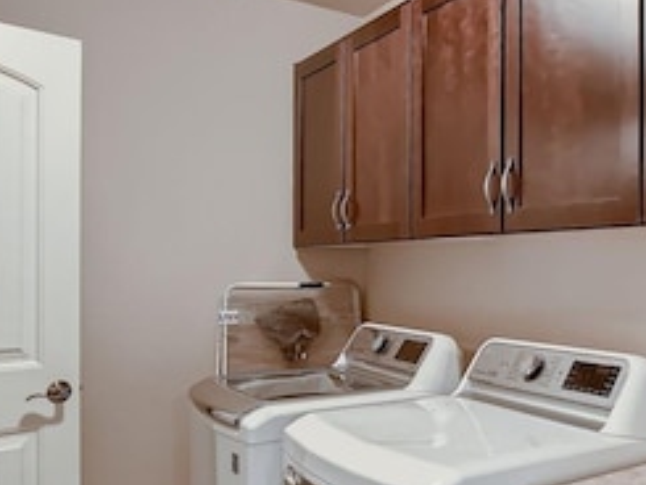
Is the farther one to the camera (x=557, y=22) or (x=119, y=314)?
(x=119, y=314)

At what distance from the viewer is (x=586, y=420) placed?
5.25 ft

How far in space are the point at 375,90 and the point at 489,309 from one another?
2.71 feet

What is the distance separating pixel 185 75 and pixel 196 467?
4.87 feet

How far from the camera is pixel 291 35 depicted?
3148 millimetres

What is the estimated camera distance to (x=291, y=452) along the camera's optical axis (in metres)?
1.73

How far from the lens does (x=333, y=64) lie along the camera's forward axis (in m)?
2.73

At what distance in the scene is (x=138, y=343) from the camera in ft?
9.47

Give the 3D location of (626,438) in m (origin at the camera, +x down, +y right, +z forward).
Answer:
(0.44, 0.68, 1.47)

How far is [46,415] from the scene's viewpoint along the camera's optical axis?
2529 millimetres

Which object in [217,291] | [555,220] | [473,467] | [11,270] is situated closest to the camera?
[473,467]

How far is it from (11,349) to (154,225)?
2.16ft

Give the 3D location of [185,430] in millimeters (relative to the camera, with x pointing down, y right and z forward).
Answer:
(734, -484, 2960)

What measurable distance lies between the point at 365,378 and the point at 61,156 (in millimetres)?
1205

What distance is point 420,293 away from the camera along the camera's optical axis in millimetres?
2797

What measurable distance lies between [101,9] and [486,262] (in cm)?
164

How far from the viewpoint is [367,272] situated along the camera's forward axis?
321 cm

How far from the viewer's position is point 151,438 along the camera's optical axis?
2894mm

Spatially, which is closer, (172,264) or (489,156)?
(489,156)

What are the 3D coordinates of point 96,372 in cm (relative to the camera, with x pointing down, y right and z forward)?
(47, -75, 283)

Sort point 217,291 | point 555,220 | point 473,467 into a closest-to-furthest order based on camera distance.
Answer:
point 473,467, point 555,220, point 217,291

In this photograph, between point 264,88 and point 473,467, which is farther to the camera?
point 264,88

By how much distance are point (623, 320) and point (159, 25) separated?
80.5 inches
